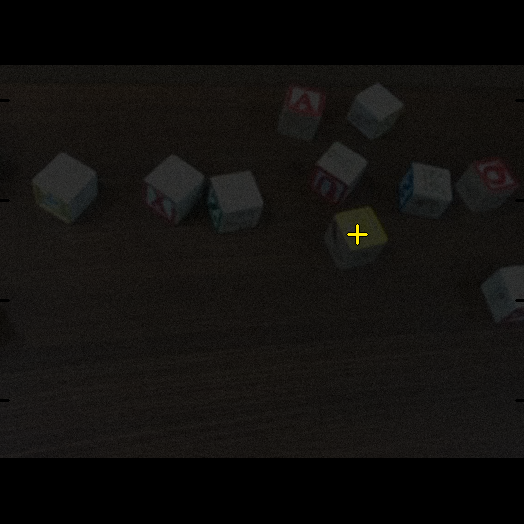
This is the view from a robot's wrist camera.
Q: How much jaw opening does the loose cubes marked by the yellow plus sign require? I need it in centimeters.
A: approximately 3.9 cm
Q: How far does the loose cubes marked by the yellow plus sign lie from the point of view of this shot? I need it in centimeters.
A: approximately 40.6 cm
